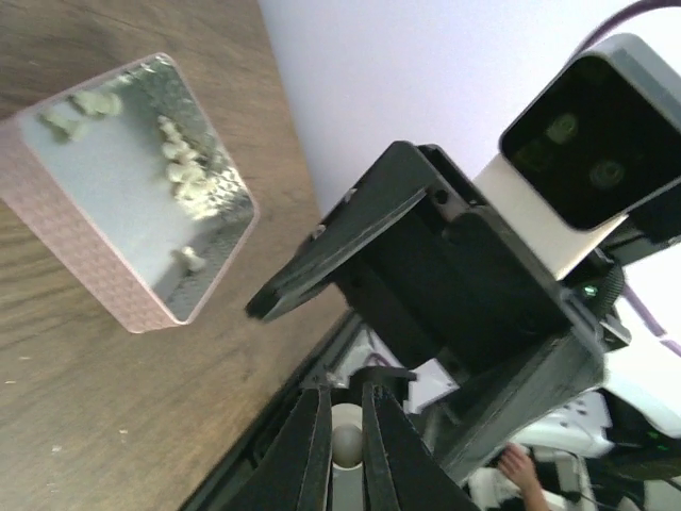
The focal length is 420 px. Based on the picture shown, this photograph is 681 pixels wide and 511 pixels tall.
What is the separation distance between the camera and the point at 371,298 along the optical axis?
0.175 m

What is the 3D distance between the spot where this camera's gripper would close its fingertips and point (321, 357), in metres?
0.499

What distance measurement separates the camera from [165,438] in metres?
0.338

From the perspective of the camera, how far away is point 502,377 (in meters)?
0.130

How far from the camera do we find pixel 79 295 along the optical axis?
29.4cm

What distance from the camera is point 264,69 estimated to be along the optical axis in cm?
61.9

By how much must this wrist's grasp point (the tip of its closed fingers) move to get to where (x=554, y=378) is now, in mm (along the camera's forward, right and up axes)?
(29, 62, -1)

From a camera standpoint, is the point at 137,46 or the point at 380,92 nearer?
the point at 137,46

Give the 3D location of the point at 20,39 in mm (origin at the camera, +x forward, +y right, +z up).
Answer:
(291, -228, 154)

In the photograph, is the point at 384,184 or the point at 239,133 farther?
the point at 239,133

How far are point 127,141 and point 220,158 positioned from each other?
84 millimetres

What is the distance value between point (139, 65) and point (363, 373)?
0.365 m

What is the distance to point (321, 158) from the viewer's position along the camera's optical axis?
2.409 ft

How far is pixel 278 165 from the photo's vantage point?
0.601 metres

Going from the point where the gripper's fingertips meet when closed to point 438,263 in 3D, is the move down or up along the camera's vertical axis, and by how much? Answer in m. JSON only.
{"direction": "up", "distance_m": 0.033}

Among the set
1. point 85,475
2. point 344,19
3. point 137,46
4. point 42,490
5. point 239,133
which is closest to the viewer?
point 42,490

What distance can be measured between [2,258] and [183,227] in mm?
159

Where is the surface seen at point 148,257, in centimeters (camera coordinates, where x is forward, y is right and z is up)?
(35.5, -16.8, 0.2)

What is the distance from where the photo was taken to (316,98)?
0.709 m

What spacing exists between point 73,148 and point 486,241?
0.310m

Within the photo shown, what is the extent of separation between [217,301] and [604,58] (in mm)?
388

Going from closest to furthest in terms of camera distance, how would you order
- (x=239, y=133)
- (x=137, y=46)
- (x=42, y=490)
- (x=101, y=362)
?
(x=42, y=490) → (x=101, y=362) → (x=137, y=46) → (x=239, y=133)

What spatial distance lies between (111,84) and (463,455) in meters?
0.390

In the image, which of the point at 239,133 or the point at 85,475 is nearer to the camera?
the point at 85,475

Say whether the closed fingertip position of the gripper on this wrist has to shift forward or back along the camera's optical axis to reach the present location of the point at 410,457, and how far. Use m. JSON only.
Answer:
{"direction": "back", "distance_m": 0.034}

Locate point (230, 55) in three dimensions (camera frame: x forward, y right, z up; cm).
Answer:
(53.9, -14.9, 26.4)

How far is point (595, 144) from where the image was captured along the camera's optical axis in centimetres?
12.0
